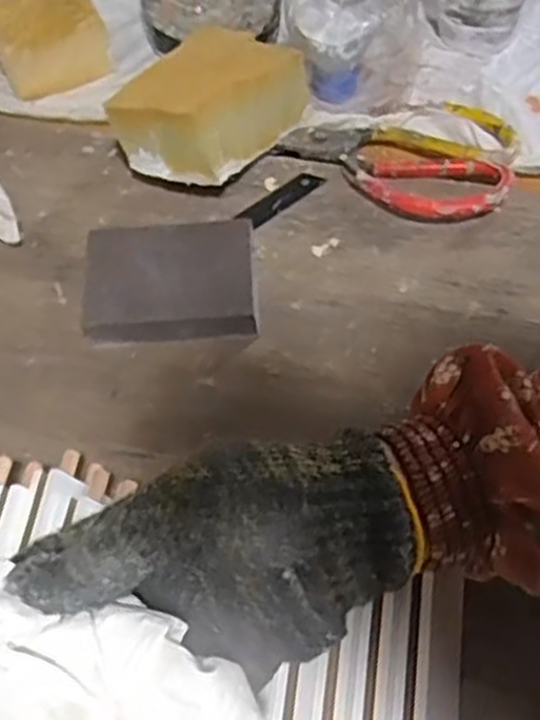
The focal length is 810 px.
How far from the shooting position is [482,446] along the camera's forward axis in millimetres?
292

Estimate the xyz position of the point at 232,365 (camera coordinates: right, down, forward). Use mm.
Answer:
(-21, 3, 477)

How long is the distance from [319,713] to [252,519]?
130 millimetres

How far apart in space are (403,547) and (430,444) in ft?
0.13

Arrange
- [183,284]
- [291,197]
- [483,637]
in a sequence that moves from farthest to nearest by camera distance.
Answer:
[291,197] > [183,284] > [483,637]

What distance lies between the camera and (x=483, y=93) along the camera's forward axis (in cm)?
56.7

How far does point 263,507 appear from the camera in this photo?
0.859 ft

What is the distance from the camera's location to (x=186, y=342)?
0.48 meters

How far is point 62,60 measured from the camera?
1.917 feet

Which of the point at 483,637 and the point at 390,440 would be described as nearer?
the point at 390,440

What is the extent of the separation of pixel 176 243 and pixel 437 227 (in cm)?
16.5

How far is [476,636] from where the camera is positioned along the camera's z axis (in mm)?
379

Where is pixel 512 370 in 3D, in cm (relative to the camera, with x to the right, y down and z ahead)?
(9.5, 0.4, 31.0)

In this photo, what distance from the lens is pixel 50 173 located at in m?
0.56

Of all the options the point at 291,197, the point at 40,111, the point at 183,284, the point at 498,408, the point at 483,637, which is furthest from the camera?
the point at 40,111

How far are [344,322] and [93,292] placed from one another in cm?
14.7

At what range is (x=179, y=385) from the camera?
474mm

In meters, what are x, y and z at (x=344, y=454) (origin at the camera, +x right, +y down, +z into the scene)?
(0.027, 0.034, 0.284)

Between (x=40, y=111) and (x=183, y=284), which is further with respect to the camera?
(x=40, y=111)

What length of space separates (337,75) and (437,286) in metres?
0.17

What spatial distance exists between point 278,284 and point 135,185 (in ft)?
0.41

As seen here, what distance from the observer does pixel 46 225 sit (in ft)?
1.75

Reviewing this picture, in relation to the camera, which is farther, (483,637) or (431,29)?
(431,29)
